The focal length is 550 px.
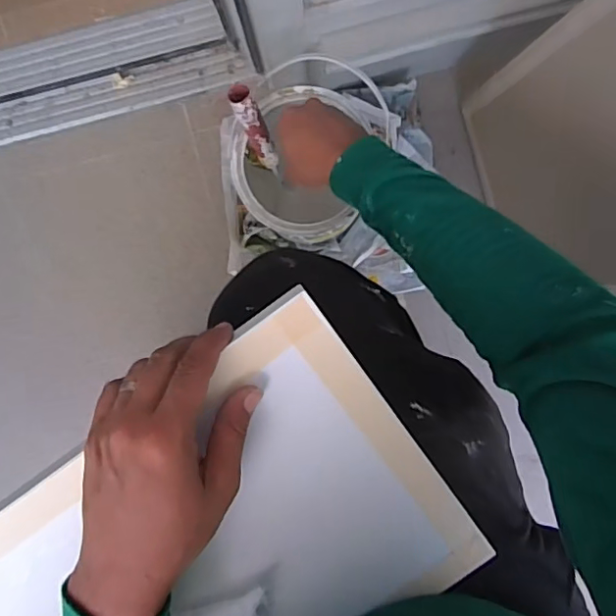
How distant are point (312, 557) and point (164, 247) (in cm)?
56.1

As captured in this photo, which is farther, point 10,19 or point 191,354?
point 10,19

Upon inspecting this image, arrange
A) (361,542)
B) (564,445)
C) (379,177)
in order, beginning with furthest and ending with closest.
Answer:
(379,177), (361,542), (564,445)

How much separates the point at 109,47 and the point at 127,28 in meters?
0.037

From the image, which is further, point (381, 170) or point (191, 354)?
point (381, 170)

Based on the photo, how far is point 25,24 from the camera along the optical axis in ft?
2.579

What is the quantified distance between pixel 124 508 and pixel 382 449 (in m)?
0.176

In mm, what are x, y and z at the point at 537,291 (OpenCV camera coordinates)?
(160, -11, 381)

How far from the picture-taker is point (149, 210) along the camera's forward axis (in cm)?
83.8

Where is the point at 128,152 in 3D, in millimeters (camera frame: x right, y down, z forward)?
(-273, -237, 831)

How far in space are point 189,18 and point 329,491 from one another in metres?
0.674

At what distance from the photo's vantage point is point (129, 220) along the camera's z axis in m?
0.840

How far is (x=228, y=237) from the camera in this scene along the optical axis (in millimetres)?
815

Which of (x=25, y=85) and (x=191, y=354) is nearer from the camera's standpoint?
(x=191, y=354)

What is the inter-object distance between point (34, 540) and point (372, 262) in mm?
588

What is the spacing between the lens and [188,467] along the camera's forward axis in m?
0.306

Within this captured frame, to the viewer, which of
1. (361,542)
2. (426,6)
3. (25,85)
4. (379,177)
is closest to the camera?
(361,542)

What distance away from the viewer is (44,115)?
816mm

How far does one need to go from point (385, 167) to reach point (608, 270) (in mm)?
416

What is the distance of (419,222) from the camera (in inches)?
17.67

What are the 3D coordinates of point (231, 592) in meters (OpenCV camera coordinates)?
(-0.054, 0.203, 0.389)

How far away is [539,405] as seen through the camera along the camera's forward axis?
1.141 ft

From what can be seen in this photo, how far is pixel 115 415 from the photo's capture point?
32.3cm
